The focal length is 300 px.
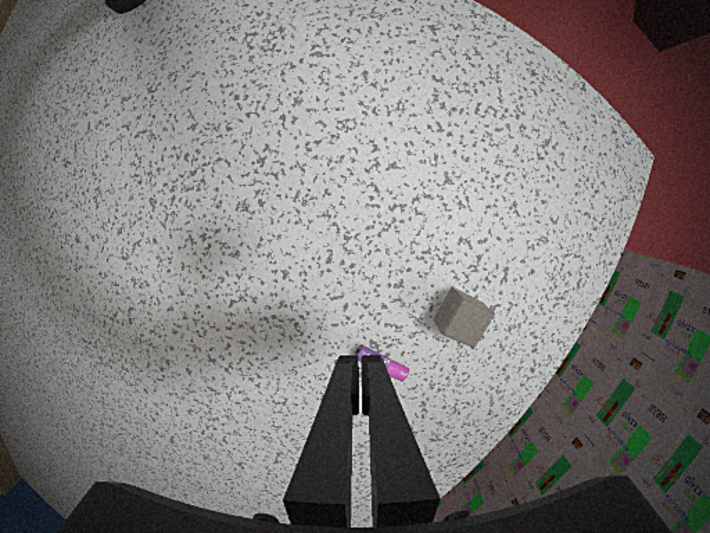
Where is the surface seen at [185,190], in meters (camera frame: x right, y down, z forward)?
(-0.153, -0.068, 0.235)

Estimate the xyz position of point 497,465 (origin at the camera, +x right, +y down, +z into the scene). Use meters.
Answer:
(0.380, 0.532, 0.619)

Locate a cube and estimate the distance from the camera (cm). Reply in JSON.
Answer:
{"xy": [463, 318], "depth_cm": 21.8}

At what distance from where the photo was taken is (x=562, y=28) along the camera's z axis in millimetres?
774

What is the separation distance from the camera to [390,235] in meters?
0.24

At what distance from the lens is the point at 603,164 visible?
8.54 inches

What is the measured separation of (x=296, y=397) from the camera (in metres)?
0.28

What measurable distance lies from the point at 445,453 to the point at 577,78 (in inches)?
16.85

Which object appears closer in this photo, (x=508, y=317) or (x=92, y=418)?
(x=508, y=317)

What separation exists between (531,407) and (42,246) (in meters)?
1.05

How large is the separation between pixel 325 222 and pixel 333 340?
0.10m

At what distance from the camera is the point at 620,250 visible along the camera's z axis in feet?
0.77

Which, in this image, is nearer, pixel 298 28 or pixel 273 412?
pixel 298 28

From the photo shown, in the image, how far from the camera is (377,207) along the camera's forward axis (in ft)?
0.77

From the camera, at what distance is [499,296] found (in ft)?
0.81

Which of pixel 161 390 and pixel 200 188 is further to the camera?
pixel 161 390

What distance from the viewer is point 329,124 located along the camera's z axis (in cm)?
22.1

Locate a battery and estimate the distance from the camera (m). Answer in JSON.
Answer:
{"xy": [393, 365], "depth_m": 0.251}

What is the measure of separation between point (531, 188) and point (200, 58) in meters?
0.33
